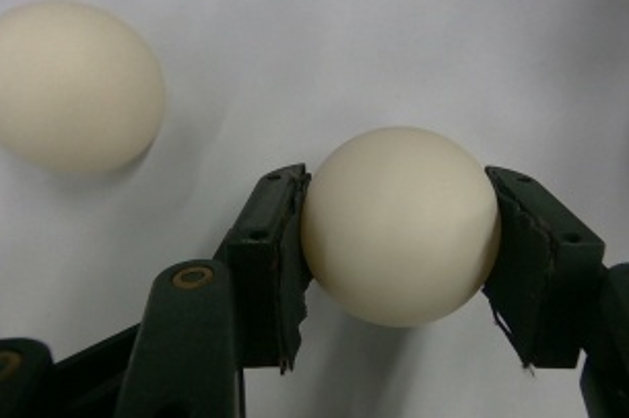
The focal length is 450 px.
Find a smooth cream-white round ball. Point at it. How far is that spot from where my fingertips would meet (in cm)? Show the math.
Where the fingertips would meet: at (390, 217), depth: about 11.4 cm
Smooth cream-white round ball: at (399, 219), depth: about 6.9 cm
Forward = object depth - fingertip depth = 6.9 - 11.4 = -4.5 cm
Right of the fingertips: about -0.2 cm
Down from the fingertips: about -0.3 cm
Total distance = sqrt(forward^2 + right^2 + down^2) = sqrt((-4.5)^2 + (-0.2)^2 + (-0.3)^2) = 4.5 cm
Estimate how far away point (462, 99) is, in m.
0.141
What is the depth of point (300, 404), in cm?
11.6
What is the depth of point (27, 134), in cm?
9.2
